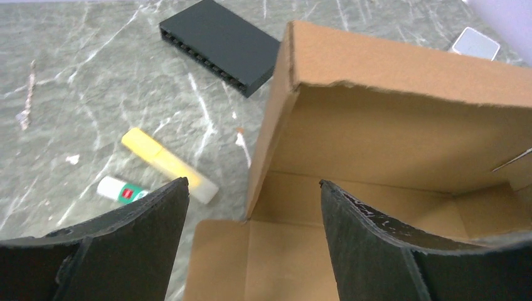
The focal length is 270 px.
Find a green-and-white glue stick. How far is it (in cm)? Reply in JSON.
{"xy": [124, 192], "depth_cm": 25.4}
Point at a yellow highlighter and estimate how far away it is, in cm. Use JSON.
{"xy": [137, 141], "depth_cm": 28.4}
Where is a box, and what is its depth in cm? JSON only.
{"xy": [394, 128], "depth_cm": 21.6}
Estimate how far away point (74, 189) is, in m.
0.27
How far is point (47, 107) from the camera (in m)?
0.30
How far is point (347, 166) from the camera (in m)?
0.29
